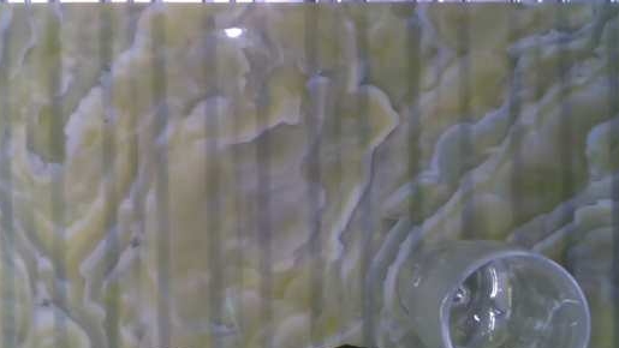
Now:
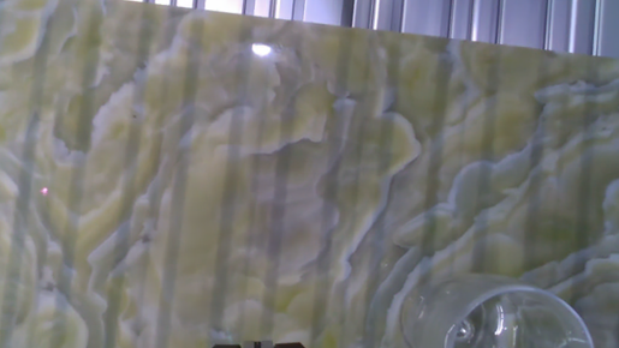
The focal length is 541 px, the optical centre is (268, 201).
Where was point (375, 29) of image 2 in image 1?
[339, 1]
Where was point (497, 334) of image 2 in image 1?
[492, 296]
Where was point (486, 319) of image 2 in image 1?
[481, 282]
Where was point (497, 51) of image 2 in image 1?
[465, 9]
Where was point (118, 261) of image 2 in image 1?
[110, 268]
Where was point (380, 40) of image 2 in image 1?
[346, 12]
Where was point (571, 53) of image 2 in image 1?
[540, 2]
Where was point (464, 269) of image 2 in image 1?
[455, 233]
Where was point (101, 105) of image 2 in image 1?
[71, 113]
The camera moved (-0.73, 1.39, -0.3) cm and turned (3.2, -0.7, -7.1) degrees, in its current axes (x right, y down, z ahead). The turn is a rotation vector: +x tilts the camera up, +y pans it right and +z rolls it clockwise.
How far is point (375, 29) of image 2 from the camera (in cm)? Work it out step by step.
Same point in image 1: (339, 1)
Lens distortion: small
With the camera's turn undone = (339, 1) rotated by (-3.2, 0.7, 7.1) degrees = (366, 45)
Parallax in y = 45 - 29 = 16 px
Pixels from centre = 45 - 201 = -156 px
Depth = (focal length * move down - pixels from centre * move ahead) / parallax = (541 * 1.39 - (-156) * (-0.3)) / 16 = (751.99 - 46.8) / 16 = 705.19 / 16 = 44.1 cm
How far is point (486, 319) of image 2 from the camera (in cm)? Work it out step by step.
Same point in image 1: (481, 282)
Lens distortion: small
With the camera's turn undone = (481, 282) rotated by (-3.2, 0.7, 7.1) degrees = (477, 340)
Parallax in y = 340 - 319 = 21 px
Pixels from centre = 340 - 201 = 139 px
Depth = (focal length * move down - pixels from centre * move ahead) / parallax = (541 * 1.39 - 139 * (-0.3)) / 21 = (751.99 - (-41.7)) / 21 = 793.69 / 21 = 37.8 cm
